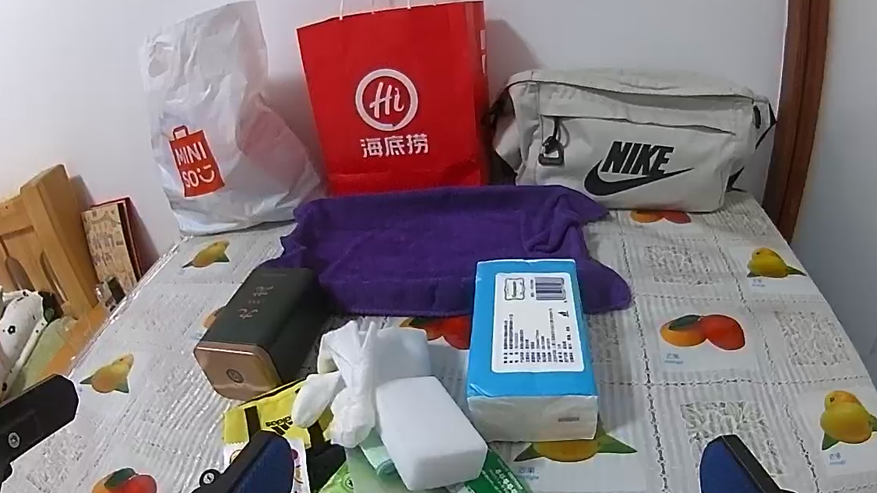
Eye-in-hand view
1. If y coordinates were measured upward from the bottom edge of the photo, which of the white sponge block located at (433, 445) or the blue tissue pack would have the smaller y?
The white sponge block
2. Using top-left origin pixel coordinates, which of the white sponge block located at (433, 445) or the blue tissue pack has the minimum vertical coordinate?
The blue tissue pack
